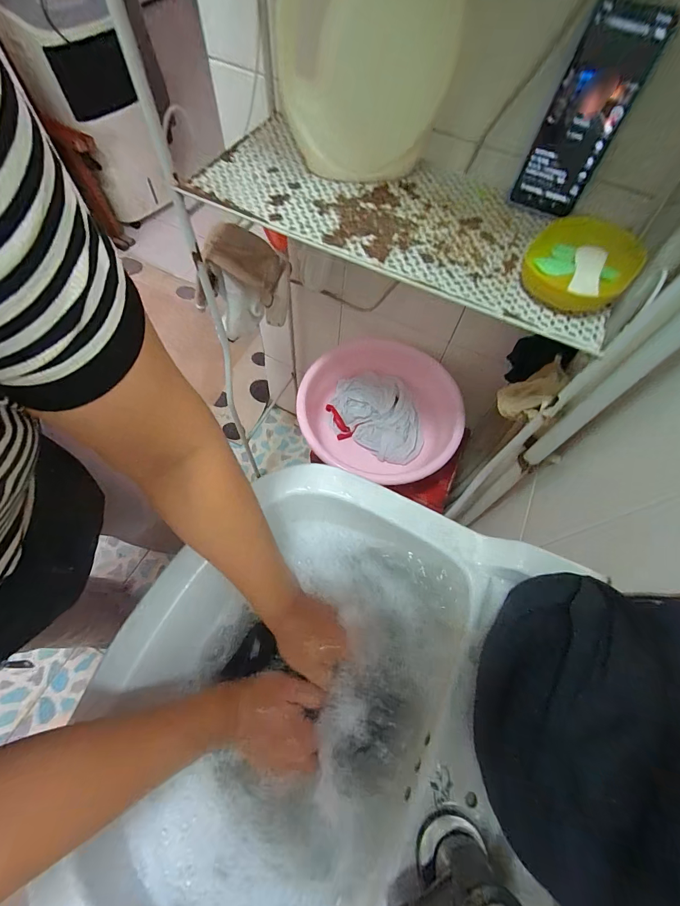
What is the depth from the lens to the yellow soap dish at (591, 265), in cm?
41.5
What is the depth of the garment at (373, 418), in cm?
87.5
